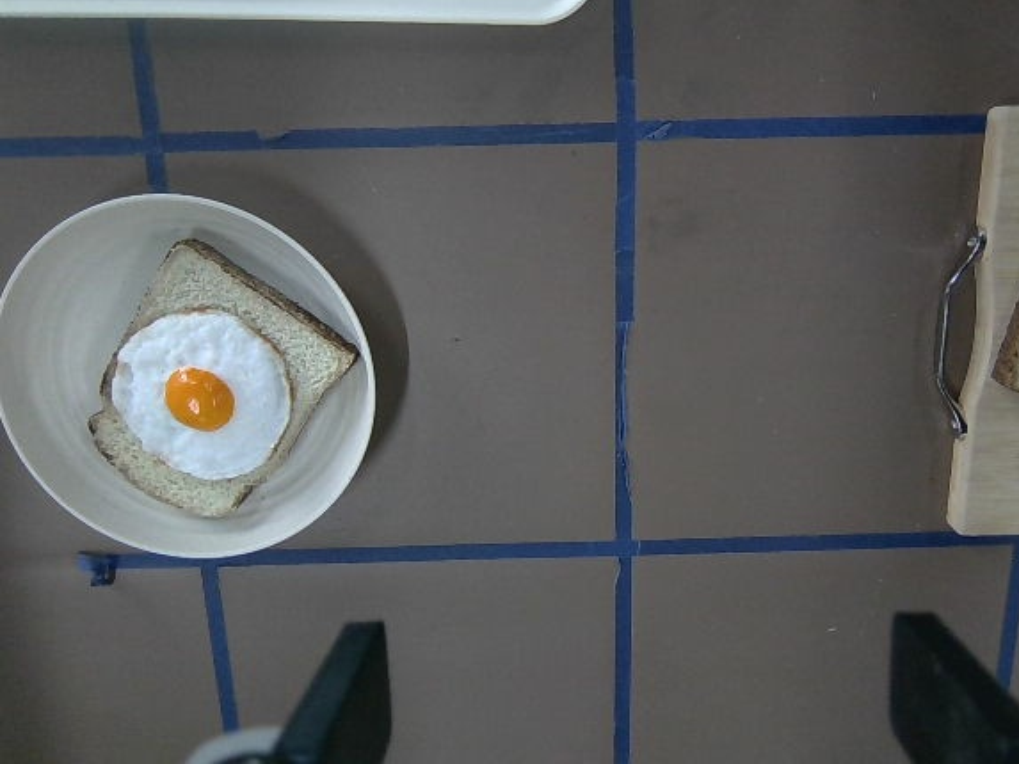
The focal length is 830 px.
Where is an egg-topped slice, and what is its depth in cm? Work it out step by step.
Location: (200, 386)
Edge pixels: (132, 336), (273, 448)
Size in pixels = √((273 - 132)² + (448 - 336)²) = 180 px
Actual size ≈ 9.1 cm
Distance from the camera = focal length · actual size / size in pixels = 830 · 9.1 / 180 = 42.0 cm
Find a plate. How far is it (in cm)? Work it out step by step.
Location: (73, 294)
Edge pixels: (187, 196), (187, 557)
Size in pixels = 557 - 196 = 361 px
Actual size ≈ 19.8 cm
Distance from the camera = focal length · actual size / size in pixels = 830 · 19.8 / 361 = 45.5 cm
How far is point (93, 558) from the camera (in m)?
0.479
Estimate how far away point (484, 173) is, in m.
0.433
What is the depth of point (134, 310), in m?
0.444
